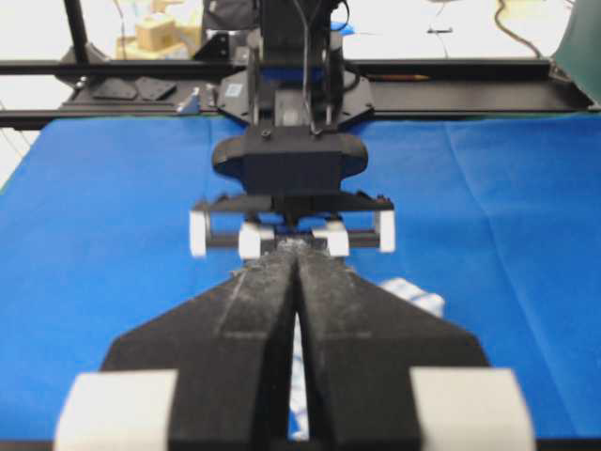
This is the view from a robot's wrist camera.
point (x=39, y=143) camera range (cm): 72
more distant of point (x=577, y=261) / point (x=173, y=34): point (x=173, y=34)
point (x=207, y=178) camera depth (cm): 66
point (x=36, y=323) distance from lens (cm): 49
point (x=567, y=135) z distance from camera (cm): 73
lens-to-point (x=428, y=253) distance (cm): 56
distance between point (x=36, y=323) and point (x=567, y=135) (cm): 62
